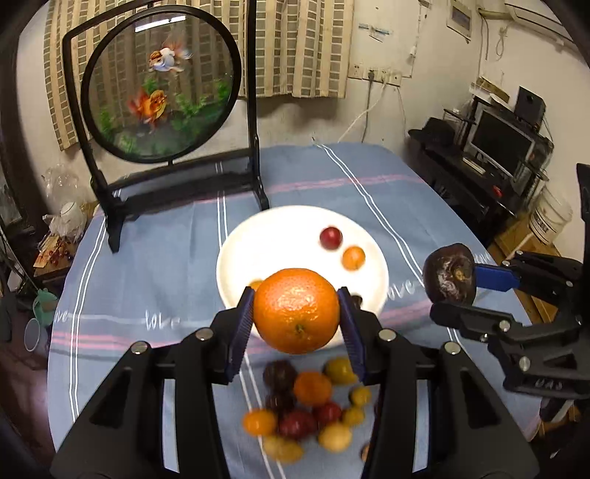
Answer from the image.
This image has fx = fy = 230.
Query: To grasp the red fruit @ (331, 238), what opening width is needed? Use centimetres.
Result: around 3.7 centimetres
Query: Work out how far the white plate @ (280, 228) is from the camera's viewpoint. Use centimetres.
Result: around 39.6 centimetres
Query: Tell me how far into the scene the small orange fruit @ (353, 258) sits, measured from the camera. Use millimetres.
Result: around 337 millimetres
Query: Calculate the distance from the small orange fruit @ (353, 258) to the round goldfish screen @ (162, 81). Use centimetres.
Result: around 43.0 centimetres
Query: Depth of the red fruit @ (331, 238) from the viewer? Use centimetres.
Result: around 36.0 centimetres
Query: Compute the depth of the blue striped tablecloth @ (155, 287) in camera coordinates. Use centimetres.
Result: around 30.9 centimetres
